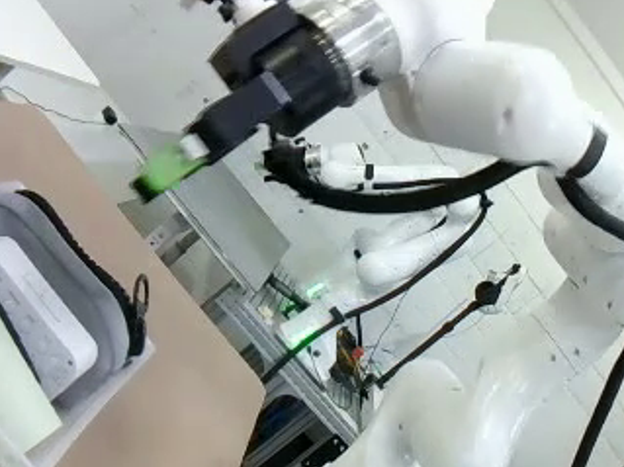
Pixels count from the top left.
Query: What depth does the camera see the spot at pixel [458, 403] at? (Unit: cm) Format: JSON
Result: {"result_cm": 84.6}
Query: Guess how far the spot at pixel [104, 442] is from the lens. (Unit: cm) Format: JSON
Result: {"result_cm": 60.3}
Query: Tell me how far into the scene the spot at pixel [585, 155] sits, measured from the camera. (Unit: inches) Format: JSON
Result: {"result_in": 21.5}
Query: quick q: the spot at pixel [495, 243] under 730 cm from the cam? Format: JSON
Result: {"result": true}
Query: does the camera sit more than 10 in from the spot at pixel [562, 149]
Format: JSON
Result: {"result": true}
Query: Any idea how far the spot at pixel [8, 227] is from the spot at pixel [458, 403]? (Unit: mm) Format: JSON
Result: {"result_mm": 565}
